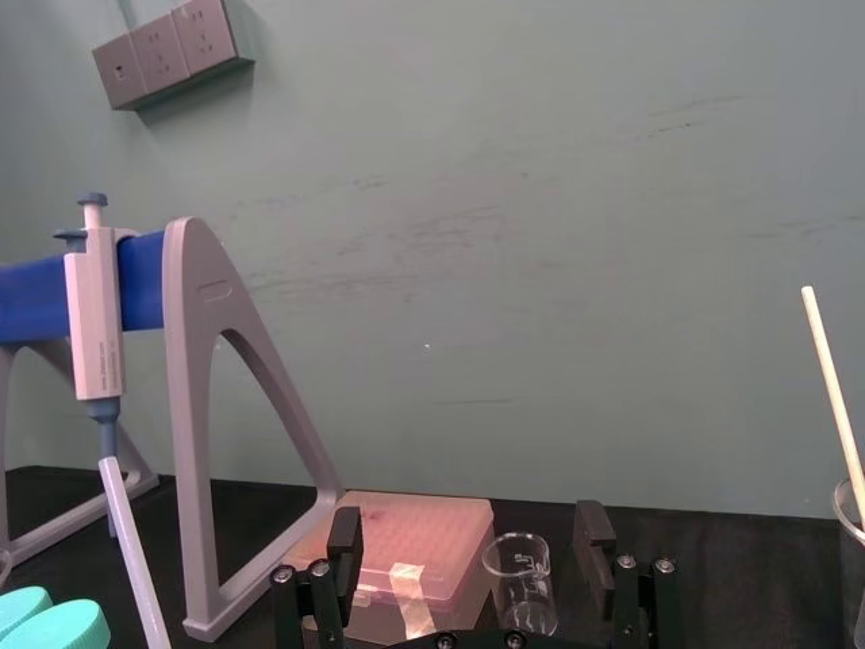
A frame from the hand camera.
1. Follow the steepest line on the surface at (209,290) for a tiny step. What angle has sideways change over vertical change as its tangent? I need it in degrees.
1 deg
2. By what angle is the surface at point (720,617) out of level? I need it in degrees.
0 deg
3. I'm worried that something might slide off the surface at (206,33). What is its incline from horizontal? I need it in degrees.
90 deg
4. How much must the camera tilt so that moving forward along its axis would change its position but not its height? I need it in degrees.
14 deg
